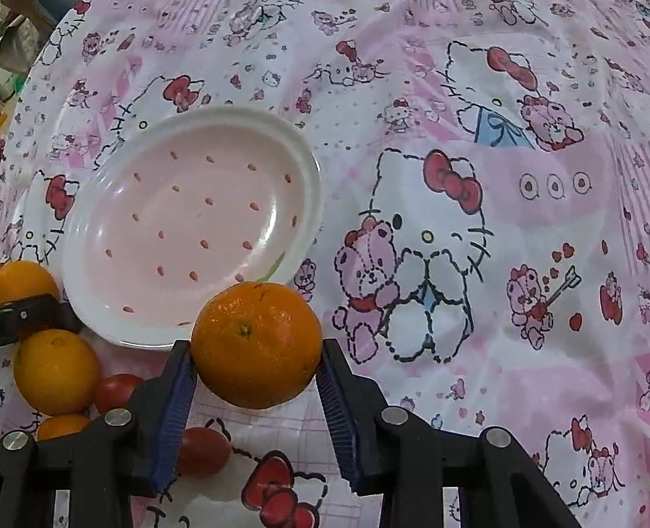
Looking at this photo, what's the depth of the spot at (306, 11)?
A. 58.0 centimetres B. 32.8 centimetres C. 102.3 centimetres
B
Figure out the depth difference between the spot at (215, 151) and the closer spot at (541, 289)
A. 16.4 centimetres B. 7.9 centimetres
B
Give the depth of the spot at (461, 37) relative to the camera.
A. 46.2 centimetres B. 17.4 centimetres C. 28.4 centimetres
C
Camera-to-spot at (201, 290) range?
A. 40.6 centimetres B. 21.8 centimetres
B
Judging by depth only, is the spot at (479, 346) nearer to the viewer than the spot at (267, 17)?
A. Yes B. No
A
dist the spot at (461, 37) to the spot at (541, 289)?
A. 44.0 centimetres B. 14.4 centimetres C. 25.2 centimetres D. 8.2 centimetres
C
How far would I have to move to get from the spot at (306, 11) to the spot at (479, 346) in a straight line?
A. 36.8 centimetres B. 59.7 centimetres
A
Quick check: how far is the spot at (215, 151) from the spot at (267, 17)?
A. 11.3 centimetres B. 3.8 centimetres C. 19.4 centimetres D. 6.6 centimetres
C
